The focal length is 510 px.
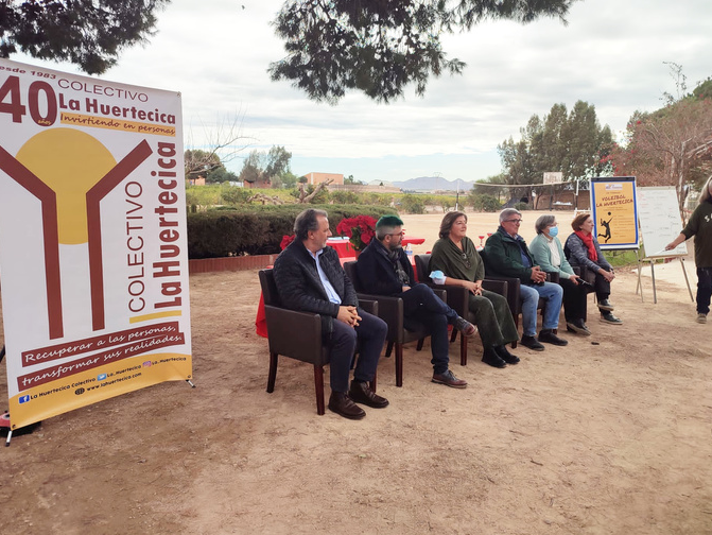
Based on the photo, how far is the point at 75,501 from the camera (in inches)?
89.8

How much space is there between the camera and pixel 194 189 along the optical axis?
1961 centimetres

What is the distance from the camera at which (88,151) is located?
2.96 metres

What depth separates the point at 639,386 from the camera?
3.81 metres

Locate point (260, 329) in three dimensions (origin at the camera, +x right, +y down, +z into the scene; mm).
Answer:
(-880, 572, 4696)

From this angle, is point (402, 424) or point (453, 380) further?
point (453, 380)

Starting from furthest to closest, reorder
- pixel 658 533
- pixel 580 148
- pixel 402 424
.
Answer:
pixel 580 148, pixel 402 424, pixel 658 533

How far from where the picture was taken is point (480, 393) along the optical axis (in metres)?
3.65

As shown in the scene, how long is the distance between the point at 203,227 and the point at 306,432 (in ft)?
22.0

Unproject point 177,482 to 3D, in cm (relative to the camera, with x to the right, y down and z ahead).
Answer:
(-85, 103, 243)

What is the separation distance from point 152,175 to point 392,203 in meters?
28.2

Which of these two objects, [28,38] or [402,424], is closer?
[402,424]

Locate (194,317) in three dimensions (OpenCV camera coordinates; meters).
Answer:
(-1.83, 0.57, 5.77)

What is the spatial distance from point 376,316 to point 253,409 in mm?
1019

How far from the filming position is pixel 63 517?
216 centimetres

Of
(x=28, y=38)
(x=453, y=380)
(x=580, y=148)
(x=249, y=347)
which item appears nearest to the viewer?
(x=453, y=380)

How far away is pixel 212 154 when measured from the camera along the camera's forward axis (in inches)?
478

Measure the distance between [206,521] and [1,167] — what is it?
2.01m

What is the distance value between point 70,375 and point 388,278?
2221 mm

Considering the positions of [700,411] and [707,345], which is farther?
[707,345]

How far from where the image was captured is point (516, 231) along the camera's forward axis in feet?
16.1

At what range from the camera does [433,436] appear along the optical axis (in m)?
2.94

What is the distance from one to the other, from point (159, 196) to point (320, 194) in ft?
54.5
